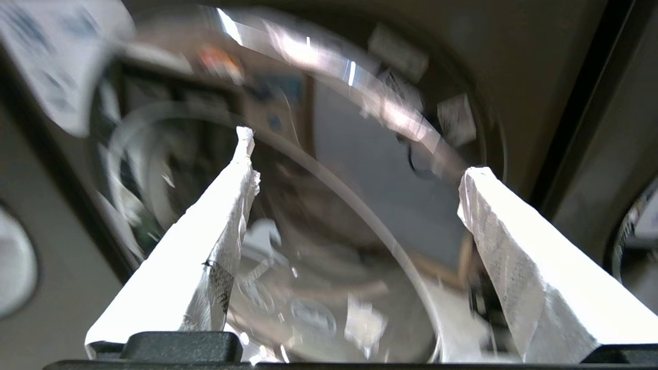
Q1. Work out how far the spot at pixel (130, 26) is from the camera's viewpoint. Tell me briefly.
A1. The spot at pixel (130, 26) sits 13.5 in from the camera.

Q2. From this vantage point, how far off is the spot at pixel (497, 147)? Tell me briefly.
A2. The spot at pixel (497, 147) sits 16.7 in from the camera.

Q3. Estimate the distance from the camera to the spot at pixel (117, 89). Answer in a sentence.
A3. In camera coordinates, the spot at pixel (117, 89) has a depth of 15.7 in.

Q4. What's the distance from my viewpoint to the spot at pixel (81, 108)? Answer in a sentence.
A4. Looking through the camera, the spot at pixel (81, 108) is about 16.2 in away.

Q5. Between the spot at pixel (117, 89) and the spot at pixel (454, 57), what's the distance? Answer in a sentence.
A5. The straight-line distance between the spot at pixel (117, 89) and the spot at pixel (454, 57) is 15.4 in.

Q6. Distance between the spot at pixel (619, 271) and the spot at pixel (81, 108) please
Answer in a sentence.
A6. Taking depth into account, the spot at pixel (619, 271) and the spot at pixel (81, 108) are 31.4 in apart.

Q7. Depth reading at the spot at pixel (619, 271)? Answer in a sentence.
A7. The scene depth at the spot at pixel (619, 271) is 19.9 in.

Q8. Find the depth of the spot at pixel (102, 19). Answer in a sentence.
A8. The camera sees the spot at pixel (102, 19) at a depth of 13.2 in.

